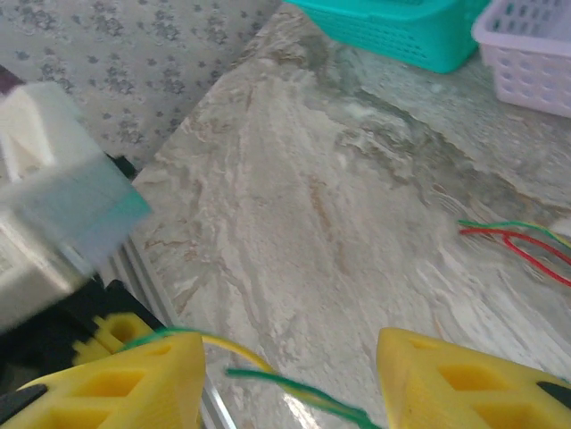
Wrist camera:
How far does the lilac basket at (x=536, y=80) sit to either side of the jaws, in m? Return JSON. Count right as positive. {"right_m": 0.180}
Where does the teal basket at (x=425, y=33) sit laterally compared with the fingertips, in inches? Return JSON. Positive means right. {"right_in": 4.4}
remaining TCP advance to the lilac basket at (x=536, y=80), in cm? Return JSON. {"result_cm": 19.7}
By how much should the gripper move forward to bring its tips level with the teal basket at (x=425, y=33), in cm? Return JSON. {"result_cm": 24.8}
